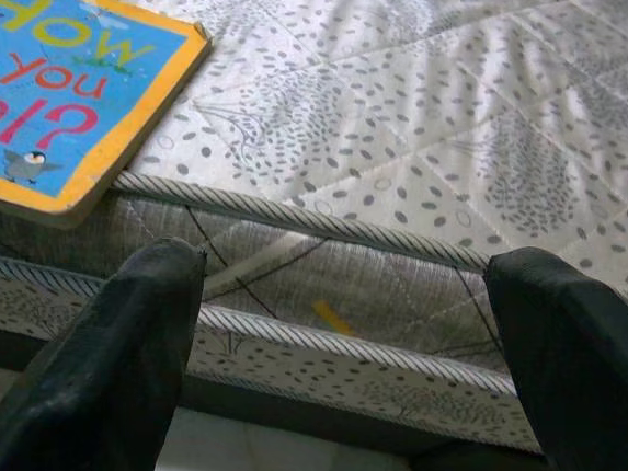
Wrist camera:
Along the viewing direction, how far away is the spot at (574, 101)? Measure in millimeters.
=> I'd say 335mm.
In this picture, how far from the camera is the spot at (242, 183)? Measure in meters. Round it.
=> Somewhere near 0.24m.
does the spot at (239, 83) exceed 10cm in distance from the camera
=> yes
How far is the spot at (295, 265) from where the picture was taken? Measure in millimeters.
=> Approximately 231mm.
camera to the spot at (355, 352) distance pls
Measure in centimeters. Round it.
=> Close to 25cm.
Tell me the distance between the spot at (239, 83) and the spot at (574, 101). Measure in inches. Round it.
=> Around 10in, point to point.
